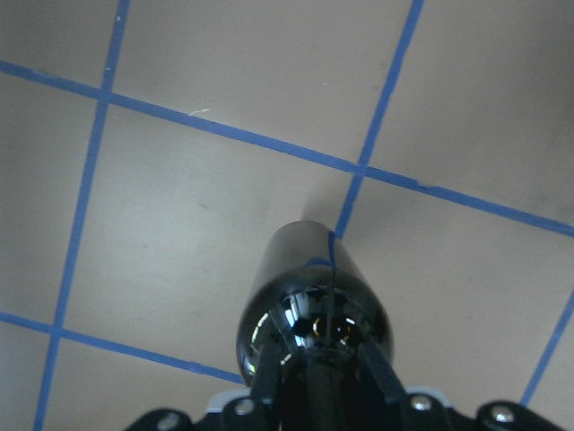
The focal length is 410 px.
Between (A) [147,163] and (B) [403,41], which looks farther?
(A) [147,163]

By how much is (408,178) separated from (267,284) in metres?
0.224

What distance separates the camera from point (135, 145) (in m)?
0.378

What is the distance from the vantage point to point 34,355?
16.63 inches

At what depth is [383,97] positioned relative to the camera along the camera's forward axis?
0.368 m

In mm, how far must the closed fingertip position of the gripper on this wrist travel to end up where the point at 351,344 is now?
22

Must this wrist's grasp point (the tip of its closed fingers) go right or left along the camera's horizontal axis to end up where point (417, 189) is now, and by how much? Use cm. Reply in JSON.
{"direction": "right", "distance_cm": 10.5}

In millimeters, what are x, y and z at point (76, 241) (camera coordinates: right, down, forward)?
(-207, 27, 397)

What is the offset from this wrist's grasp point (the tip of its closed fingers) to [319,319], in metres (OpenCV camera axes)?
(0.001, -0.014, 0.020)

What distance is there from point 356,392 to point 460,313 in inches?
11.99

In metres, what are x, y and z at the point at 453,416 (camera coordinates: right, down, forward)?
(0.044, 0.055, 0.113)

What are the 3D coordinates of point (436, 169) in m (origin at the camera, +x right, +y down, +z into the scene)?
(0.132, -0.040, 0.381)

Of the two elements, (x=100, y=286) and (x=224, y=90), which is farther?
(x=100, y=286)

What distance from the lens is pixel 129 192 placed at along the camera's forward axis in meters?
0.387

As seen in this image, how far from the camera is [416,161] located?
1.245 ft

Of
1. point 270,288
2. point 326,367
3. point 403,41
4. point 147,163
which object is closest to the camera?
point 326,367

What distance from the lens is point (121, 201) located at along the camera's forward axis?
1.277 feet

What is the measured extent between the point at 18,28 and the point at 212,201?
0.735 ft

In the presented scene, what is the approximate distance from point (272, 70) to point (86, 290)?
277 mm

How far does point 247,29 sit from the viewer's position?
0.357 m

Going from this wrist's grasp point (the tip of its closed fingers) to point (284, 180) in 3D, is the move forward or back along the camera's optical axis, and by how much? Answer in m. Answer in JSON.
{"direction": "forward", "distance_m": 0.224}

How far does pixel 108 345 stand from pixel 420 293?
316 mm

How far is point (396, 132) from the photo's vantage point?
374 millimetres

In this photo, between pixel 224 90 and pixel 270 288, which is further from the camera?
pixel 224 90

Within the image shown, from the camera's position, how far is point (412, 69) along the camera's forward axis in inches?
14.29

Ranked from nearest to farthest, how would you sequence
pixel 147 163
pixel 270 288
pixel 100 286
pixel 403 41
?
pixel 270 288 < pixel 403 41 < pixel 147 163 < pixel 100 286
